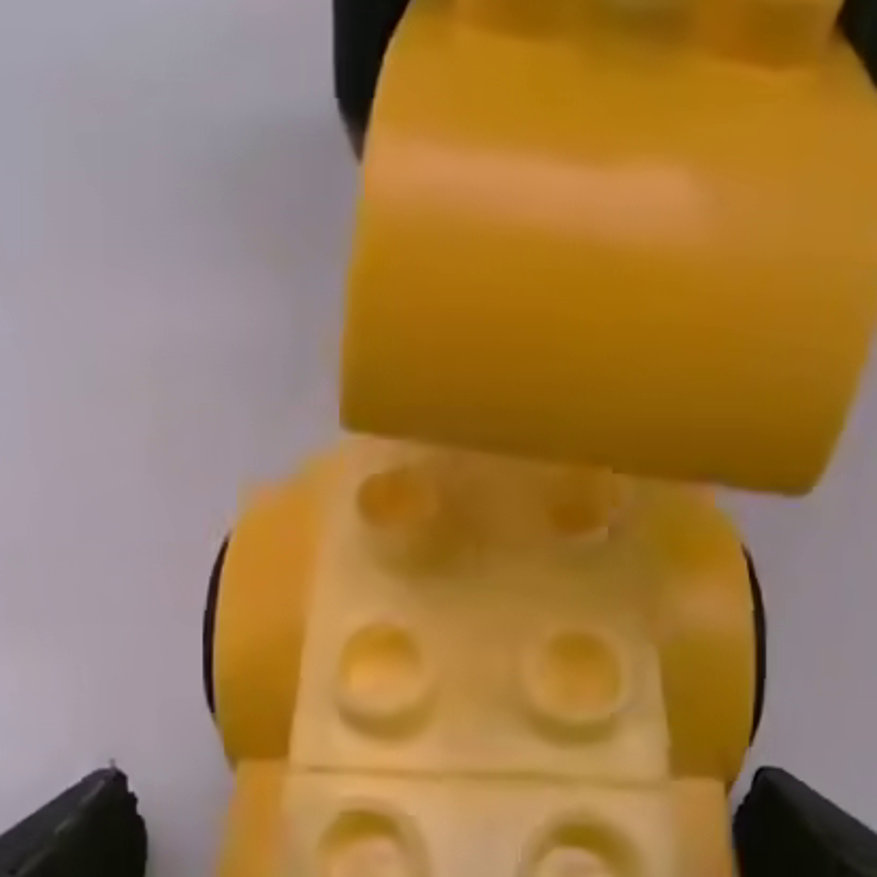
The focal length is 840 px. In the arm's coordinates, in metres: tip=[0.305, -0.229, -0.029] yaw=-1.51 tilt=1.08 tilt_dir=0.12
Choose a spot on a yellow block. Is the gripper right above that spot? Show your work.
Yellow block: at (624, 220)
Spot straight below the gripper: (430, 818)
Error right in the picture ≈ 0.019 m
Error up in the picture ≈ 0.016 m
Picture right, in the arm's axes = (cos(yaw), sin(yaw)) = (cos(-1.51), sin(-1.51)) = (0.061, -0.998)
Picture up, in the arm's axes = (-sin(yaw), cos(yaw)) = (0.998, 0.061)
Move = error right × picture right + error up × picture up = 0.019 × (0.061, -0.998) + 0.016 × (0.998, 0.061) = (0.017, -0.018) m
New position = tip + move = (0.305, -0.229) + (0.017, -0.018) = (0.322, -0.247) m
Length of the move = √(0.017² + (-0.018)²) = 0.025 m
Lined up (within 0.02 m)? 0.025 ≥ 0.02, so no
